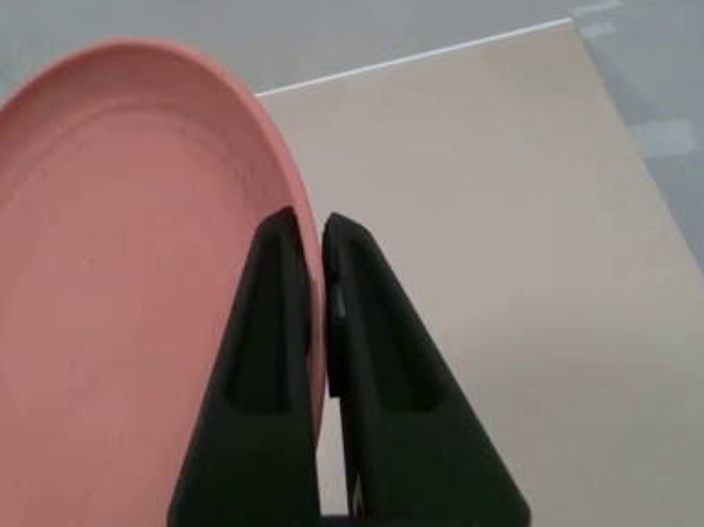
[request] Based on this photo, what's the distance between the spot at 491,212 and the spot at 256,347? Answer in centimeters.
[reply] ~37.7 centimeters
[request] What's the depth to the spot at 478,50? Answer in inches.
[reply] Looks like 24.0 inches.
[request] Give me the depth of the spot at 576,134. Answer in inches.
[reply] It's 19.1 inches away.
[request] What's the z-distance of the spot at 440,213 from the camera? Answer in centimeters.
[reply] The camera is 45.6 centimeters from the spot at 440,213.
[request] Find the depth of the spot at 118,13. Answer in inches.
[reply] It's about 23.4 inches away.
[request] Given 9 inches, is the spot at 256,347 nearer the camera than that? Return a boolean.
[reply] true
